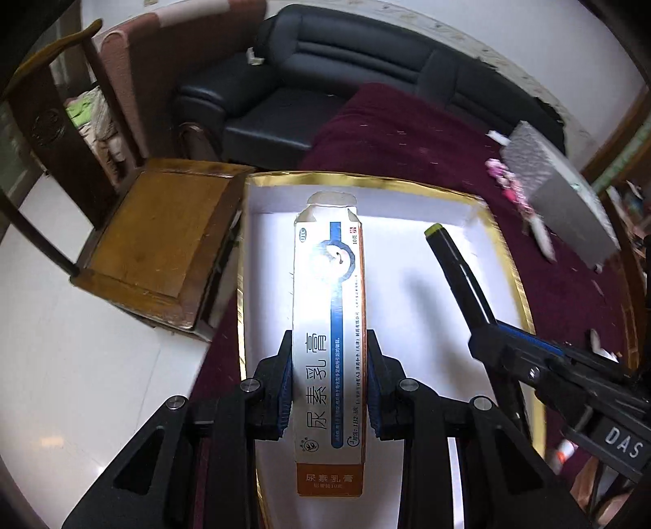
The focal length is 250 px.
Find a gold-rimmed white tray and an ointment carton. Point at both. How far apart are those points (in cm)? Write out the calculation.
Gold-rimmed white tray: at (505, 261), depth: about 19.2 cm
Ointment carton: at (330, 326), depth: about 9.0 cm
Offset in the image plane: about 17.1 cm
Depth offset = 19.2 - 9.0 = 10.2 cm
Total distance = sqrt(offset in the image plane^2 + depth offset^2) = sqrt(17.1^2 + 10.2^2) = 19.9 cm
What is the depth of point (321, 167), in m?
0.231
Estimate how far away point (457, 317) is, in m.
0.186
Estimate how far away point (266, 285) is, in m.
0.160
